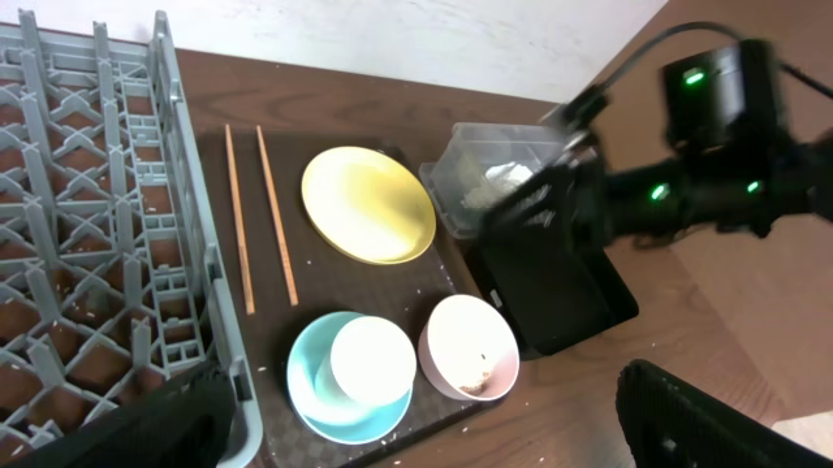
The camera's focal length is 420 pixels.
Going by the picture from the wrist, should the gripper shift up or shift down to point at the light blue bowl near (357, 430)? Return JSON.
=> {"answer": "down"}
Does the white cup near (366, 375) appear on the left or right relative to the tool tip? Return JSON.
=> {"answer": "left"}
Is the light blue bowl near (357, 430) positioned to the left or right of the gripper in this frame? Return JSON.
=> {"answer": "left"}
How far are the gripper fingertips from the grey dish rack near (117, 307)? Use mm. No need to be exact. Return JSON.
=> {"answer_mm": 364}
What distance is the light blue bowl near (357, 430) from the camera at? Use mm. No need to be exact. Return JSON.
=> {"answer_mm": 382}
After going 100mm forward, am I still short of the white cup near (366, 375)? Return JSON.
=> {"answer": true}
